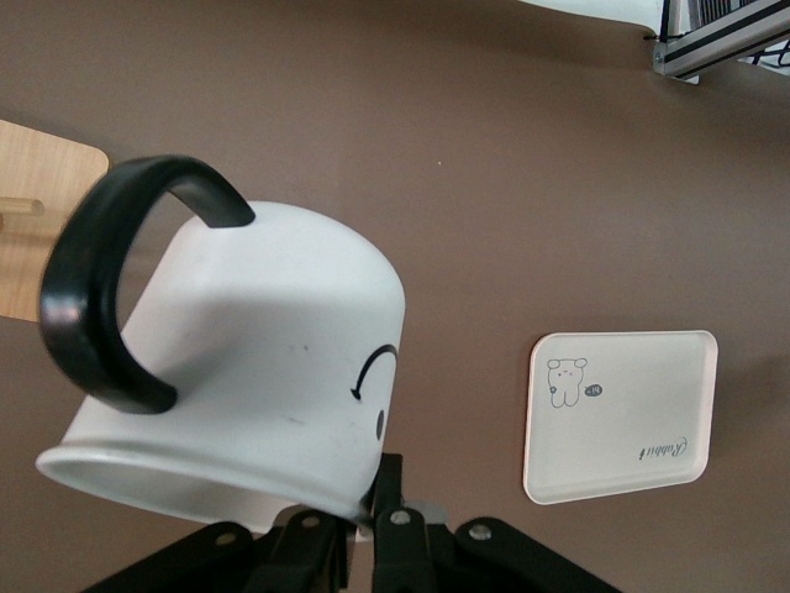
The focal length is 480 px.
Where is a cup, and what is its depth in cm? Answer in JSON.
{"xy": [247, 358], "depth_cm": 11.7}
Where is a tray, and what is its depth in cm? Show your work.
Position in the image: (623, 414)
Endpoints: (618, 333), (621, 493)
Apparent size = √((621 - 618)² + (493 - 333)²) = 160 px
Actual size ≈ 22.0 cm
Depth = focal length × actual size / apparent size = 480 × 22.0 / 160 = 66.0 cm
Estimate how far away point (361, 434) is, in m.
0.133
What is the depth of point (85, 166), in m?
0.418
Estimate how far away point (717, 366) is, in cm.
68.9
